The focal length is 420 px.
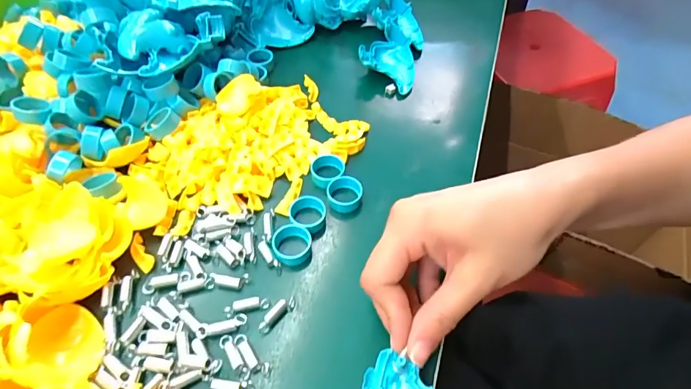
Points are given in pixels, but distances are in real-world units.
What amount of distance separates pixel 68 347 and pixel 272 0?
1.103 ft

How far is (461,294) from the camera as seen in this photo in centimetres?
21.1

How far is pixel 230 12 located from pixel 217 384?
302mm

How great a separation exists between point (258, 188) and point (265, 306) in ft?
0.287

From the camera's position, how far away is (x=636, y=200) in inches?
9.72

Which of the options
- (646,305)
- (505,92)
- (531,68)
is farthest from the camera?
(531,68)

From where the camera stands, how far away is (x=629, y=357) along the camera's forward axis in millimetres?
325

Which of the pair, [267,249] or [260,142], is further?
[260,142]

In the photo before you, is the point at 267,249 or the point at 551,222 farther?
the point at 267,249

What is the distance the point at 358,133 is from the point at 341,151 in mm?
26

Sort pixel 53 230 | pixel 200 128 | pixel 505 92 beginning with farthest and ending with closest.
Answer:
pixel 505 92 → pixel 200 128 → pixel 53 230

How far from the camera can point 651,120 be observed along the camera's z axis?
7.274ft

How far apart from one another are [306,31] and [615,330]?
39.2 cm

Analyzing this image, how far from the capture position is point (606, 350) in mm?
334

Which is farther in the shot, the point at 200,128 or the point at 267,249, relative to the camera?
the point at 200,128

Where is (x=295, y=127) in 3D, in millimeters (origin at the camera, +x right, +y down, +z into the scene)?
(-40, -53, 330)

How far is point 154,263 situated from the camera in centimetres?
27.2

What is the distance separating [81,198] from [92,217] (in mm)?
20

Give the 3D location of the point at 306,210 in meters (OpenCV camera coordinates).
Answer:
(-0.029, 0.011, 0.302)

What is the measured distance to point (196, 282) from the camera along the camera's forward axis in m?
0.261

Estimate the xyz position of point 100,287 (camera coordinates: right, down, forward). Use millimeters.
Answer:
(-151, 57, 256)

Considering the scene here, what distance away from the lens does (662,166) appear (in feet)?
0.800

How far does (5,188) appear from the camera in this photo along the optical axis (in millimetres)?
279
